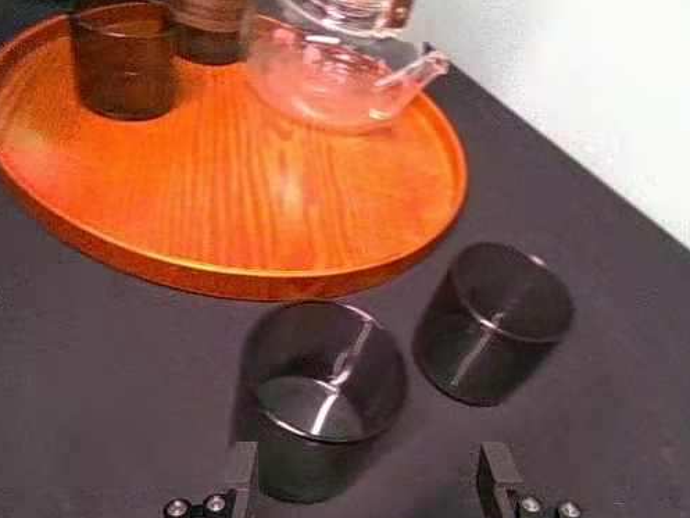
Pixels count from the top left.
- Straight-line distance, the spot at pixel x=245, y=395 to the spot at pixel x=179, y=340, in metres?
- 0.082 meters
- What is the distance between the camera and the spot at pixel x=439, y=338, in metres?
- 0.269 meters
- Which has the larger distance to the camera, the spot at pixel x=245, y=395 or the spot at pixel x=628, y=185?
- the spot at pixel x=628, y=185
- At what distance from the camera does the spot at pixel x=131, y=200 appear, in metres?
- 0.320 meters
- Estimate depth: the spot at pixel x=235, y=35. I need it in metres.
- 0.441 meters
- How much distance separates the camera from the spot at pixel x=179, y=340, in metres?
- 0.264 meters
